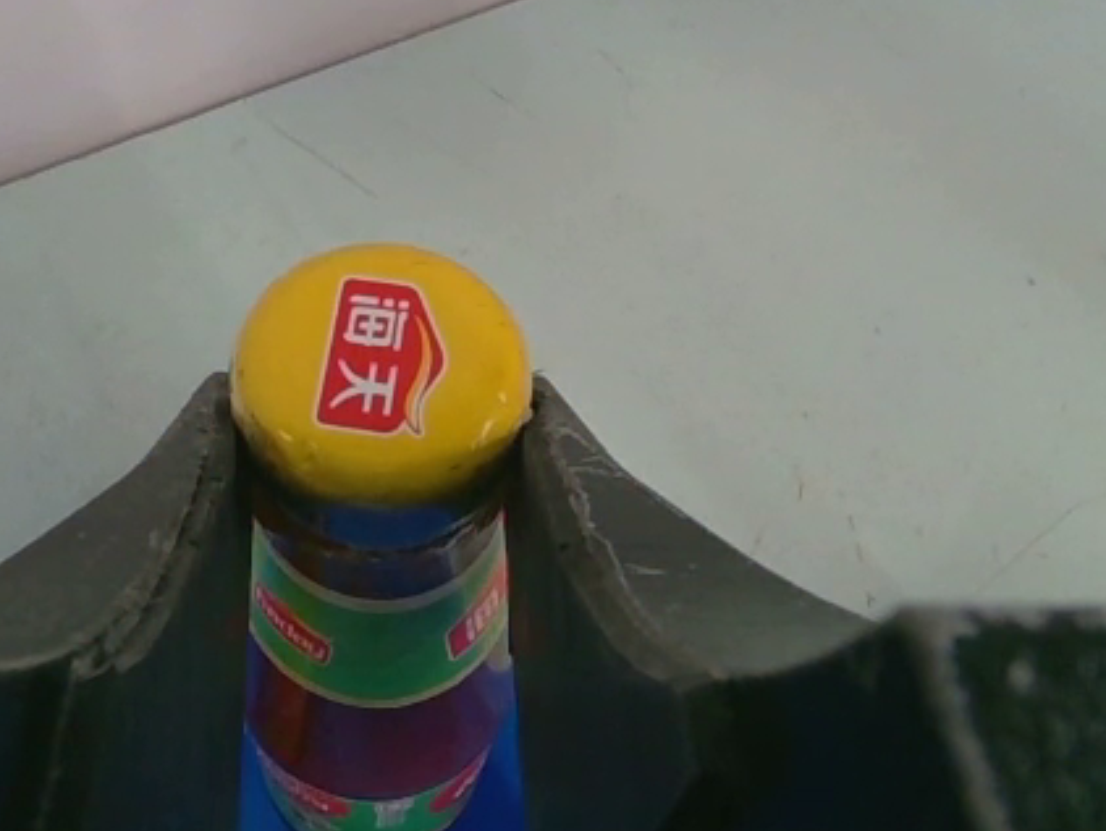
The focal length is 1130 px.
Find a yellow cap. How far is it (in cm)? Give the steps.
Location: (381, 368)
Endpoints: (231, 374), (528, 374)
Size in the image = 528 - 231 = 297 px
Physical size ≈ 3.2 cm
Distance = focal length · physical size / size in the image = 1130 · 3.2 / 297 = 12.2 cm
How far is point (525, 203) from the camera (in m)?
0.444
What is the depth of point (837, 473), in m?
0.379
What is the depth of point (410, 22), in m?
0.500
